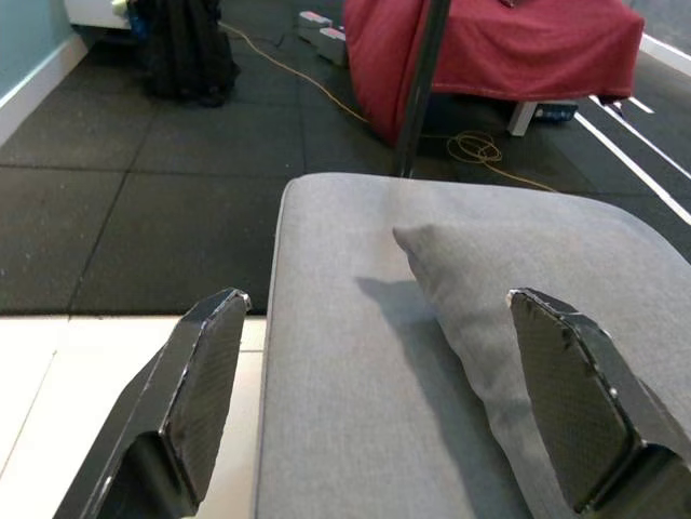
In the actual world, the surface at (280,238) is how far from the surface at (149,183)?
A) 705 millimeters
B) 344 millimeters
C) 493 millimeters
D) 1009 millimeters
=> A
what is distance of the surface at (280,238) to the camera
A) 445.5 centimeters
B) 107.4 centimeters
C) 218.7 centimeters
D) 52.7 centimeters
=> D
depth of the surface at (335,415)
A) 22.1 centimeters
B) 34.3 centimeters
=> B
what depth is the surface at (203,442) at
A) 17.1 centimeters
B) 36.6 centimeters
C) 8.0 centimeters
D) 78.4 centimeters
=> C
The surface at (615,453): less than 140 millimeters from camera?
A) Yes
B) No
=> A
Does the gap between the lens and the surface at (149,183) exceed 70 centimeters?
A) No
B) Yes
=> B
